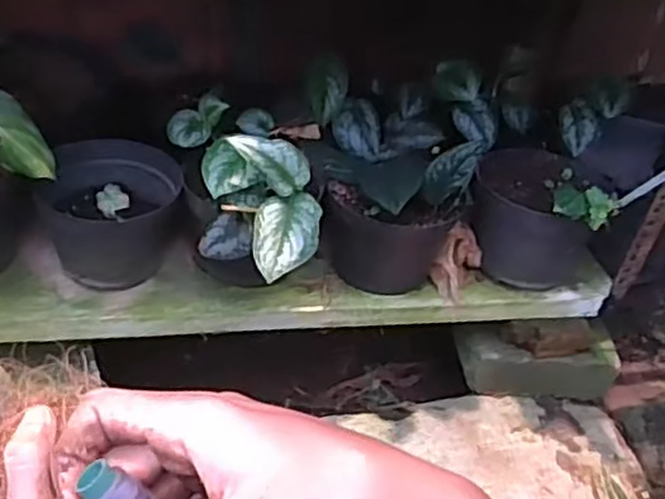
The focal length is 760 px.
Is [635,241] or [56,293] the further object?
[635,241]

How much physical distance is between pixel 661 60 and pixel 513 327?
2.147ft

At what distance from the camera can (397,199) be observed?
88.8cm

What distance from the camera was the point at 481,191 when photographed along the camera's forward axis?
0.995 m

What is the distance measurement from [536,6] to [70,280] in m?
0.816

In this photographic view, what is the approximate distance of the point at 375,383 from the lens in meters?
1.188

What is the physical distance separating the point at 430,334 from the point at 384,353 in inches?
3.01

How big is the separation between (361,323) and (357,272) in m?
0.068

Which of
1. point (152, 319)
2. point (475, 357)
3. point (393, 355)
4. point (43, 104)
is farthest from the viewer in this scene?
point (393, 355)

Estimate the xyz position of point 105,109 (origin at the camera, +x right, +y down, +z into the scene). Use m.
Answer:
(-0.299, -0.185, 0.990)

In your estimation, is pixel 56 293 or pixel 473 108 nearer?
pixel 56 293

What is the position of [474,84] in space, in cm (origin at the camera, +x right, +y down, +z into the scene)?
(18.0, -21.0, 96.7)

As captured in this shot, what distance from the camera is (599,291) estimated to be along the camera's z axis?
1057 mm

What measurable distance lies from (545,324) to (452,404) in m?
0.169

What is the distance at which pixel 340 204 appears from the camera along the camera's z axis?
935 mm

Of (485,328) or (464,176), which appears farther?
(485,328)

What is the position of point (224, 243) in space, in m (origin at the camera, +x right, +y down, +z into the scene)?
(-0.121, -0.006, 0.849)

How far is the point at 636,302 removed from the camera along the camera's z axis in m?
1.360

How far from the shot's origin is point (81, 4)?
110.2cm

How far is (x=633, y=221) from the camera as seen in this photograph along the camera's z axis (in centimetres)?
99.7

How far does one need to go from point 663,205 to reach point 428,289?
0.309 m

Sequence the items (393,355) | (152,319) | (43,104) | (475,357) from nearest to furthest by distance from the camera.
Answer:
(152,319), (43,104), (475,357), (393,355)

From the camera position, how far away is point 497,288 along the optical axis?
3.377 feet
